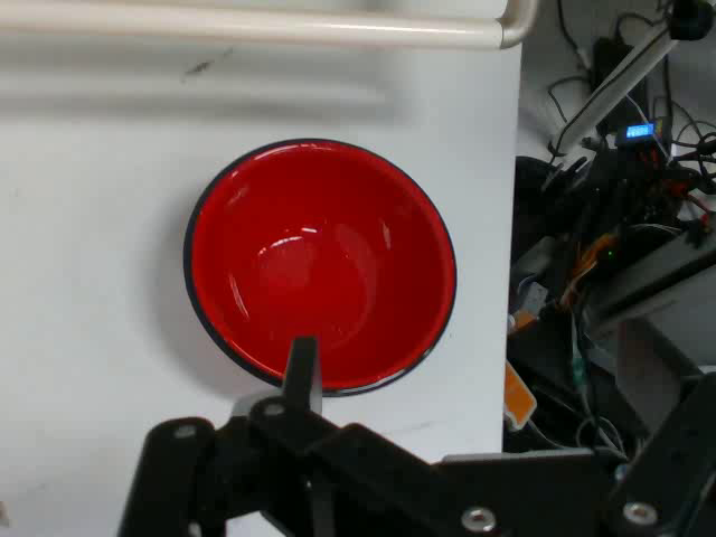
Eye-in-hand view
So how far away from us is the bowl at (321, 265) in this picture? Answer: 427 millimeters.
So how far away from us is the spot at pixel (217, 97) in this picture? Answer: 458 millimeters.
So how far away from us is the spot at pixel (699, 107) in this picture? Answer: 1357 millimeters.
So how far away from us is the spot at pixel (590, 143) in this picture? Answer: 1207 millimeters.
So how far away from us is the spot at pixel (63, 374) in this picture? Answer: 374 millimeters.
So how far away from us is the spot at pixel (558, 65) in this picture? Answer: 1309 millimeters.
